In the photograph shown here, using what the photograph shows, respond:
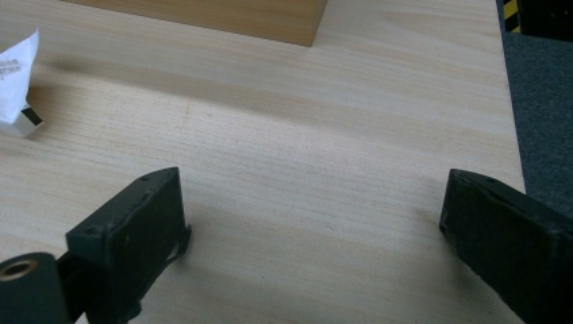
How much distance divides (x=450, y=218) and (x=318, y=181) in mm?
44

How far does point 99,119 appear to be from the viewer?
4.80 inches

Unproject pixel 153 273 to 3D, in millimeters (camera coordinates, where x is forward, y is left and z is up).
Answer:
(70, 32, -27)

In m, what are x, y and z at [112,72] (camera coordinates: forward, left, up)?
(0.134, 0.080, 0.042)

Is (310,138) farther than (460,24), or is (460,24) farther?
(460,24)

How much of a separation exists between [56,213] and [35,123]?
3.8cm

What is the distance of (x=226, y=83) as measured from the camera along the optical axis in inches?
5.17

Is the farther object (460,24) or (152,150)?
(460,24)

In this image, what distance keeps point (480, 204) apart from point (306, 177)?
2.17 inches

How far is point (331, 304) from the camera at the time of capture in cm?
8.9

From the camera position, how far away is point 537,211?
0.063m

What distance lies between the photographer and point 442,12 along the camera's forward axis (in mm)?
156

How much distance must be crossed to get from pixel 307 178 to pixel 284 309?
4.5 cm

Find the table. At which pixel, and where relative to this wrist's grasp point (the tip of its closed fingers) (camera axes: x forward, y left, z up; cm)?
[508,120], offset (1.0, -8.5, 2.6)

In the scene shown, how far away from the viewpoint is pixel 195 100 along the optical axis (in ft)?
0.415

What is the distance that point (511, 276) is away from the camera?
0.066 meters

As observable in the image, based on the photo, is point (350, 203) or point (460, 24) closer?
point (350, 203)

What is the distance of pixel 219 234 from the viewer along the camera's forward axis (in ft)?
0.326
